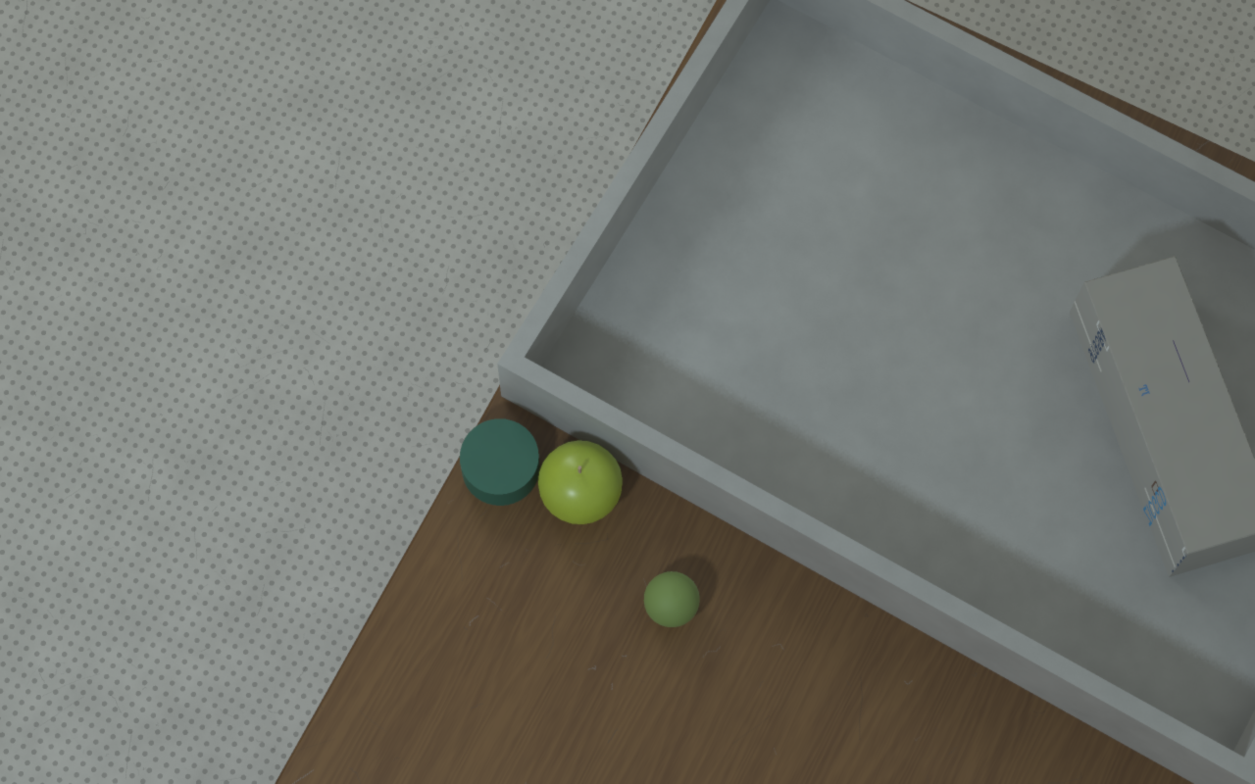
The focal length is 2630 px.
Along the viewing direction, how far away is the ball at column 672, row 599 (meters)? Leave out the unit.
1.86

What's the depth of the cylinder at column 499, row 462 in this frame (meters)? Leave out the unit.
1.90

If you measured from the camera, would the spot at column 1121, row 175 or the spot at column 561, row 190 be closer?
spot at column 1121, row 175

